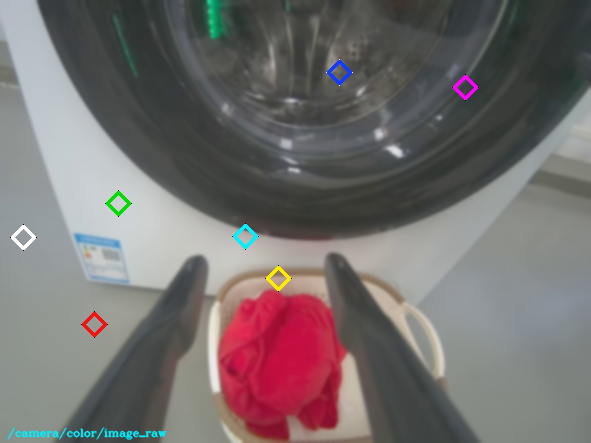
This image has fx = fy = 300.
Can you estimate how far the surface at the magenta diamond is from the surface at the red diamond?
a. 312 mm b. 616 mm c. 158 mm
b.
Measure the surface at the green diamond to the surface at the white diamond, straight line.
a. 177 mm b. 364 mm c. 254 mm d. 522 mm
b.
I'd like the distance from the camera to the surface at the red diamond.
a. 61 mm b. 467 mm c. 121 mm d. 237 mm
b.
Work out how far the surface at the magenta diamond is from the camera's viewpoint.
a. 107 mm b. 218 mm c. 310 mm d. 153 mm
c.
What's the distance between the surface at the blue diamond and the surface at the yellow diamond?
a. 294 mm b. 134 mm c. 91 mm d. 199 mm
a.
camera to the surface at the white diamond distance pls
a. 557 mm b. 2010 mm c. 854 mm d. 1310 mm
a.
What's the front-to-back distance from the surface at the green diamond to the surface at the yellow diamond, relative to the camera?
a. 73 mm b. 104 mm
a.
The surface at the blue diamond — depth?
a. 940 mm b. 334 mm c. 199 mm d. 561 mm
b.
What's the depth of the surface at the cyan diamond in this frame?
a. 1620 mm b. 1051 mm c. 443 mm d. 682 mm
c.
